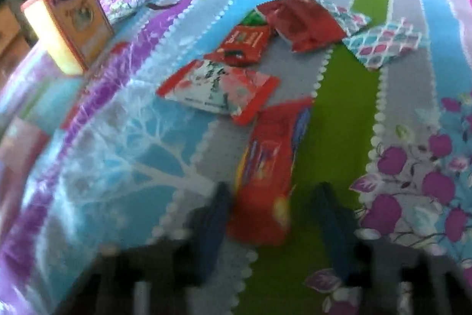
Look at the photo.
Tell me the width of the long red snack wrapper in the real world. A rough figure will do. Reply in plain English. The real-world width of the long red snack wrapper is close to 1 inch.
Camera-to-long red snack wrapper range? A rough figure will do. Reply in plain English. The distance between the lens and the long red snack wrapper is 4 inches.
